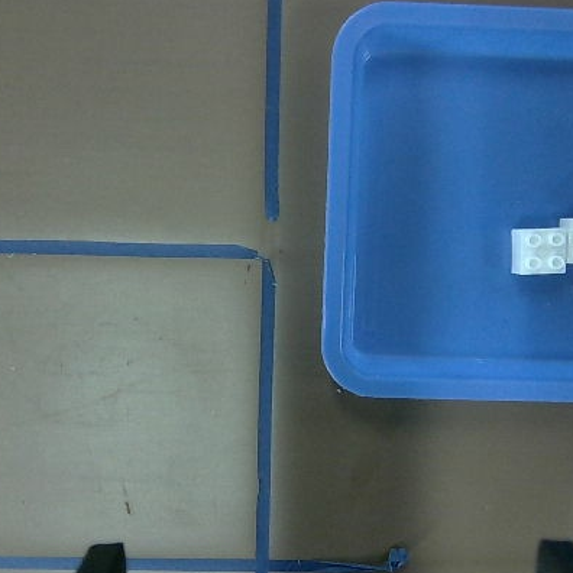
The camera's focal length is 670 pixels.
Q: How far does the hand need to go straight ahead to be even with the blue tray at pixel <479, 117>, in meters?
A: 0.34 meters
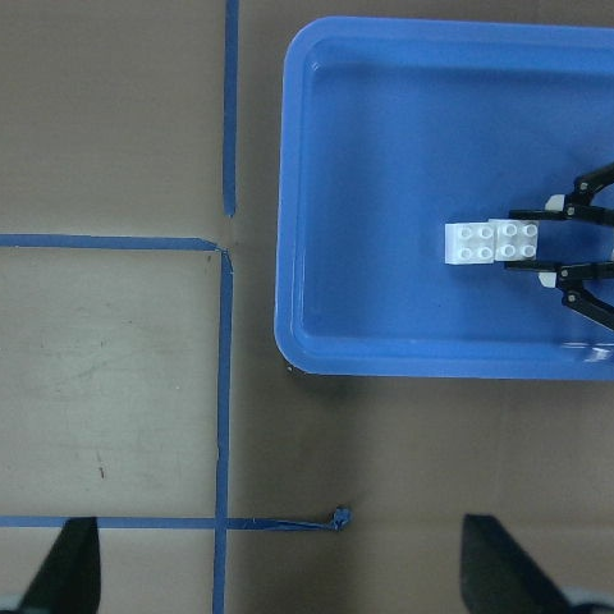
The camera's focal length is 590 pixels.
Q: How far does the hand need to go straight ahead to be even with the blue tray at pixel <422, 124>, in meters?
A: 0.33 meters
